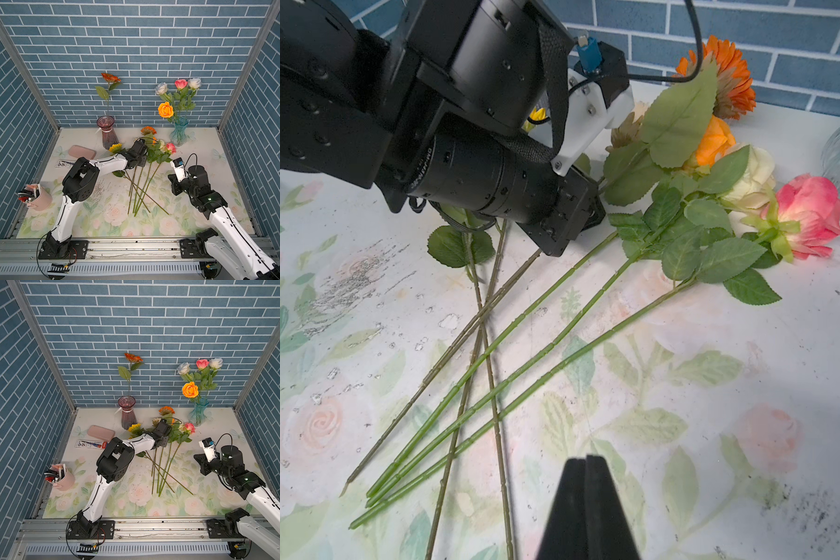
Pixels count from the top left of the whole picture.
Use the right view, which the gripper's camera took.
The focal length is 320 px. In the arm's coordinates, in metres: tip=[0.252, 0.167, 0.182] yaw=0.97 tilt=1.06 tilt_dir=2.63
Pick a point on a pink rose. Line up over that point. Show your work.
Pink rose: at (810, 213)
Going straight down, the gripper lands at: (614, 498)
Offset right in the image ≈ 0.190 m
Offset up in the image ≈ 0.203 m
Image right, in the arm's axes = (cos(yaw), sin(yaw)) = (cos(0.97), sin(0.97)) = (0.565, 0.825)
Image up, in the arm's axes = (-sin(yaw), cos(yaw)) = (-0.825, 0.565)
Move = offset right × image right + offset up × image up = 0.190 × (0.565, 0.825) + 0.203 × (-0.825, 0.565) = (-0.060, 0.271) m
Target = tip + move = (0.252, 0.167) + (-0.060, 0.271) = (0.192, 0.438) m
Length of the move = √((-0.060)² + 0.271²) = 0.278 m
Lined up already (within 0.02 m)? 0.278 ≥ 0.02, so no
